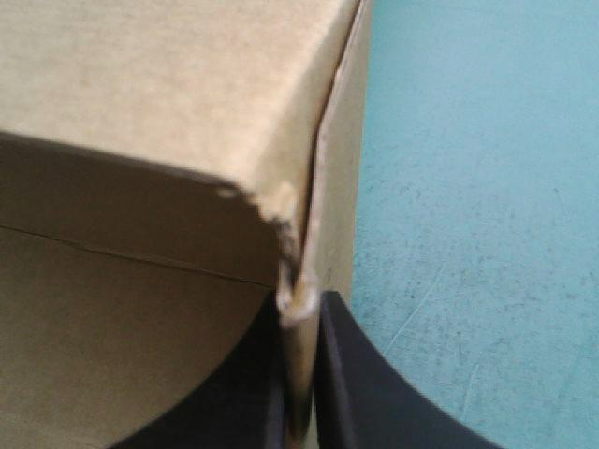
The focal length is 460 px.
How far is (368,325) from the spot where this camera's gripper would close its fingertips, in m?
0.16

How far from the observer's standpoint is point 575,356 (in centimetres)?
24.9

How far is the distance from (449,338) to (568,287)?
2.97 inches

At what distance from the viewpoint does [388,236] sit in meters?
0.30

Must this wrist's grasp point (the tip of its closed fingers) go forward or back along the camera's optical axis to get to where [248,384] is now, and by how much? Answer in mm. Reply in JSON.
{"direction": "back", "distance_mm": 46}

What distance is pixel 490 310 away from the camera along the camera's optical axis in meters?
0.27

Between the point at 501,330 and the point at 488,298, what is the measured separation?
0.061ft

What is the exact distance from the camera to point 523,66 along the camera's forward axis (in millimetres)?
354

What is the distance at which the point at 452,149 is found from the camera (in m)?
0.32

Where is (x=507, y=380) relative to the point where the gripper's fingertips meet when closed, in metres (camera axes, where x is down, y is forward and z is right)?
(0.062, 0.125, 0.109)

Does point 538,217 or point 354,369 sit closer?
point 354,369

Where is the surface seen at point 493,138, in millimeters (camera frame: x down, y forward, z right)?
(-44, 324, 136)

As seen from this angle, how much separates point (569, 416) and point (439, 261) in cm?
10.1

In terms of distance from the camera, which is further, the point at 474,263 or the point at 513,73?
the point at 513,73

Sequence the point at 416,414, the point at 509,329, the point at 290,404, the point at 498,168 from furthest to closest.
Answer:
the point at 498,168 > the point at 509,329 > the point at 290,404 > the point at 416,414

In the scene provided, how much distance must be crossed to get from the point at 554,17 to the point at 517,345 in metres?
0.27

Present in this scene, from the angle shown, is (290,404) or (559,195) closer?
(290,404)

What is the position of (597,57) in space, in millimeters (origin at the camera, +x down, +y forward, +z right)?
(-109, 350, 225)

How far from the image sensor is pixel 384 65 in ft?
1.22

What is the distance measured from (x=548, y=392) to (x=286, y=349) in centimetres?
21.4

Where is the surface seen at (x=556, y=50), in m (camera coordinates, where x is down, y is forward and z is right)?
(-0.116, 0.358, 0.198)

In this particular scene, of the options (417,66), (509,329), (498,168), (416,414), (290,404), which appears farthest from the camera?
(417,66)

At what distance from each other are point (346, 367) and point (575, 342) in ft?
0.74

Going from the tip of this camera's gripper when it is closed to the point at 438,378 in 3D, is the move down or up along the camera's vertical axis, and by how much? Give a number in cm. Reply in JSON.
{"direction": "down", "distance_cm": 6.3}

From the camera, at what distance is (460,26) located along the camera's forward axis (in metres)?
0.38

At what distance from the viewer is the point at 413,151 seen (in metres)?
0.33

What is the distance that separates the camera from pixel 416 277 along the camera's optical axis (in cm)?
28.1
